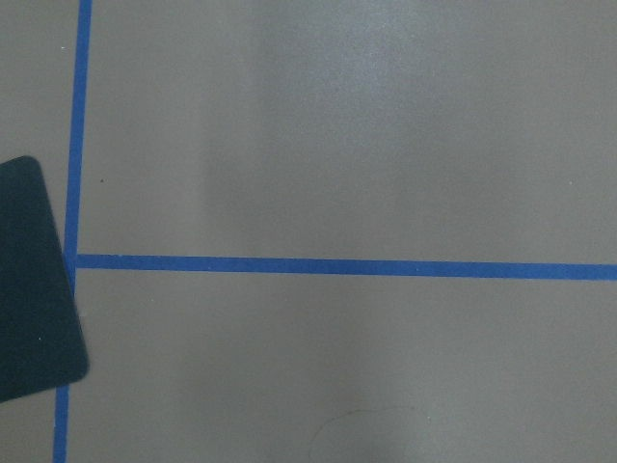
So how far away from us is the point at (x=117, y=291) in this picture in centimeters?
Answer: 30.9
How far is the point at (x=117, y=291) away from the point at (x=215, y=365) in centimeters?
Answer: 8.6
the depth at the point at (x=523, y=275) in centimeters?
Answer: 28.7
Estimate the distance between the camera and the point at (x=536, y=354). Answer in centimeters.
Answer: 28.3
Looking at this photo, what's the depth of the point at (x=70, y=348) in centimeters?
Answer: 30.8
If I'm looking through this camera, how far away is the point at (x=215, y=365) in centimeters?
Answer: 30.1
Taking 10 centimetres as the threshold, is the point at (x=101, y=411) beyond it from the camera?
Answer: Yes
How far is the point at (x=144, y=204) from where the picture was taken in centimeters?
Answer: 31.1
